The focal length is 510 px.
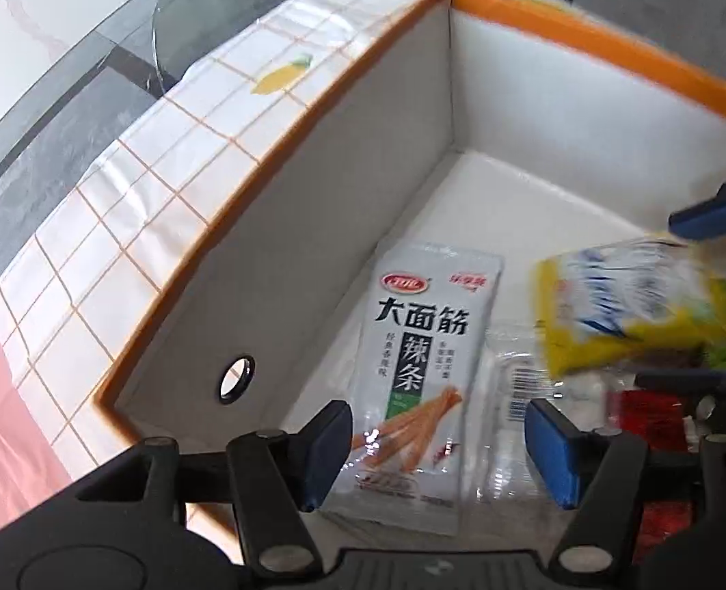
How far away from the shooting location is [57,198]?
0.948 m

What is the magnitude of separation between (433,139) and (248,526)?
234 millimetres

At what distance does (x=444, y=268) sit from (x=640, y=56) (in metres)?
0.138

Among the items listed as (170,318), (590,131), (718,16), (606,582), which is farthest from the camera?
(718,16)

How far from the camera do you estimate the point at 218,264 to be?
167mm

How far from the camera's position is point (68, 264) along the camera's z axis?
30.0 cm

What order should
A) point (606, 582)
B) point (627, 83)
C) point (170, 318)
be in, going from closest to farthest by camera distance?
point (606, 582) → point (170, 318) → point (627, 83)

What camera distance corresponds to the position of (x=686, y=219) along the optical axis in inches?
6.32

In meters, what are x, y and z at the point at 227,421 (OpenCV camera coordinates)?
(-0.058, 0.053, 0.205)

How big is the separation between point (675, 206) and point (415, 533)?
208mm

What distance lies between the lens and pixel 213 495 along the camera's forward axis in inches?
3.71

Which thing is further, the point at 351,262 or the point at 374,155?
the point at 351,262

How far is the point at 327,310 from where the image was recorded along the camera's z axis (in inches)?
9.71

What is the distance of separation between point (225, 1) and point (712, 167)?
128.4 cm

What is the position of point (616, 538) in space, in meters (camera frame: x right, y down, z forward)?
(0.034, 0.035, 0.059)

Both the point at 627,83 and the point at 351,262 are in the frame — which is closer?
the point at 627,83

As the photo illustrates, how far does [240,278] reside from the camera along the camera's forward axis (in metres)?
0.180

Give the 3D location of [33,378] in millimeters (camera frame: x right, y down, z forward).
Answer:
(-213, 52, 272)

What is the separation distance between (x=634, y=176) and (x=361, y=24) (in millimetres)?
229

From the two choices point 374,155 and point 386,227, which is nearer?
point 374,155

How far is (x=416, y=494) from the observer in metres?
0.205

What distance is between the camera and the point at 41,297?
0.295 meters

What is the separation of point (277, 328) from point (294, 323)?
0.040ft
